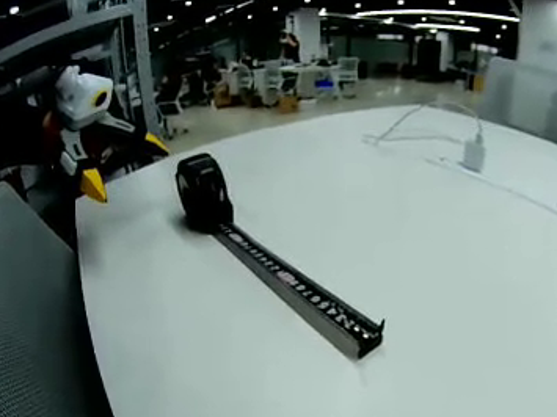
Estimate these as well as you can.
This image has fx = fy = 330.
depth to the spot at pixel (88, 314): 29cm.
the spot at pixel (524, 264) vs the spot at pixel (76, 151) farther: The spot at pixel (76, 151).
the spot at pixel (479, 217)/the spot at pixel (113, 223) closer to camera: The spot at pixel (479, 217).
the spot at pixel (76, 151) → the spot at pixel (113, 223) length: 13cm.
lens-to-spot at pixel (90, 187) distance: 35cm.
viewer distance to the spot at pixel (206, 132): 372cm.
